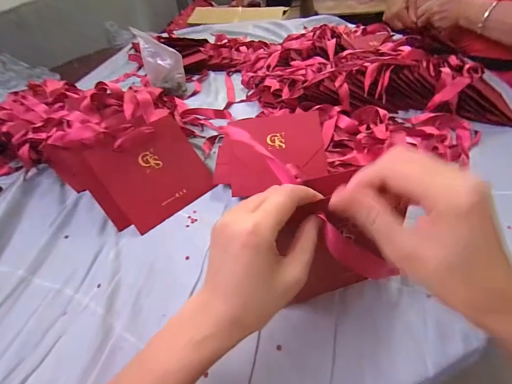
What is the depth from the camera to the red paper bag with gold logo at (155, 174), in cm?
39.4
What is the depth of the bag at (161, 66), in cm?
63.8
